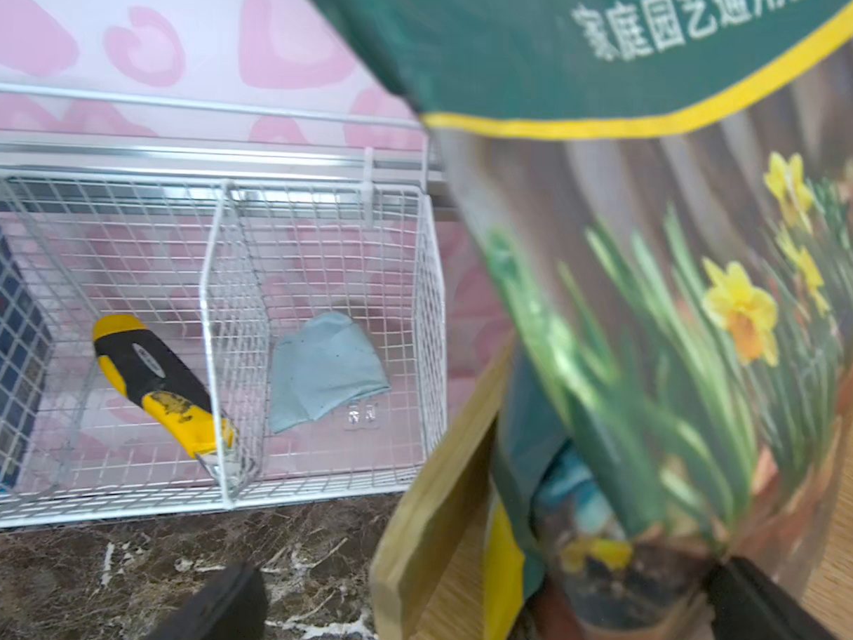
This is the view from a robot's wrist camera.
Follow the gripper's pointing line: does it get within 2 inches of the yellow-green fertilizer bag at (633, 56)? Nope.
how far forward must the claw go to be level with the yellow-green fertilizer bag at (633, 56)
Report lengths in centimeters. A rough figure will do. Approximately 4 centimeters.
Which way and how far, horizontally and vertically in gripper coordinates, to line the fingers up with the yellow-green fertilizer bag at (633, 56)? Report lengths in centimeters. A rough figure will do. Right by 3 centimeters, up by 9 centimeters.
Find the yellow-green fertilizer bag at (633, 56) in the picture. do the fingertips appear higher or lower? Lower.
